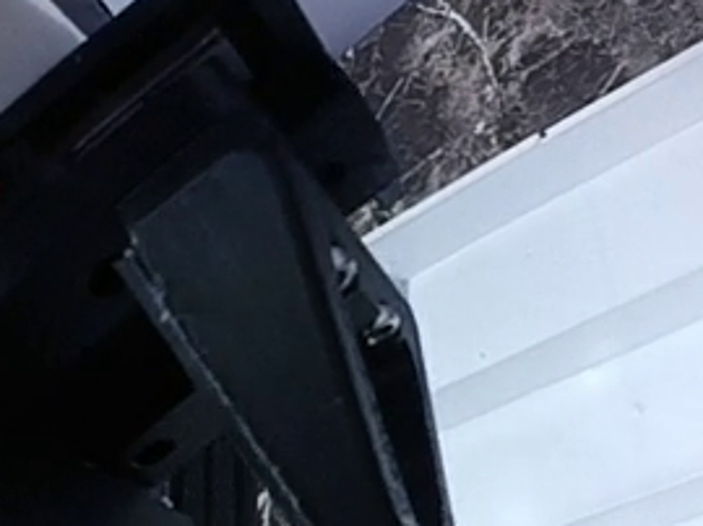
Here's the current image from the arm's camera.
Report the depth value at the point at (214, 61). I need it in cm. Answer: 10.8 cm
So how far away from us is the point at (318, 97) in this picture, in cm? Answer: 13.5 cm
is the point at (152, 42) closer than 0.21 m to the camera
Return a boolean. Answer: true
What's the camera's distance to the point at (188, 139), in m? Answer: 0.100 m
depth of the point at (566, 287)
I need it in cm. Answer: 39.9 cm
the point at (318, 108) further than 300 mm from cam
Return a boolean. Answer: false
